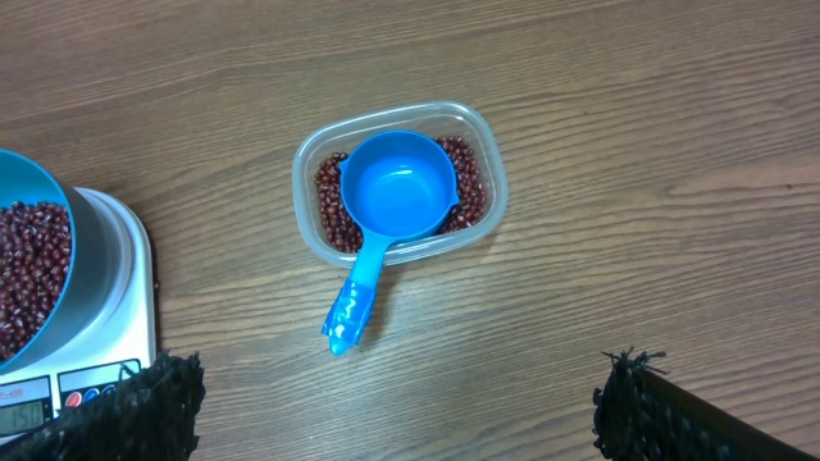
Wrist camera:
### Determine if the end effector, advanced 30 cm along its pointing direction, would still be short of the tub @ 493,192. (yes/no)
No.

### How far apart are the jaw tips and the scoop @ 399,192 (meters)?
0.274 m.

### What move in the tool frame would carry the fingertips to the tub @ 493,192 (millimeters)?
65 mm right; 36 mm down; 229 mm forward.

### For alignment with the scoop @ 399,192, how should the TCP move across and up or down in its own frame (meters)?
0.008 m left; 0.050 m down.

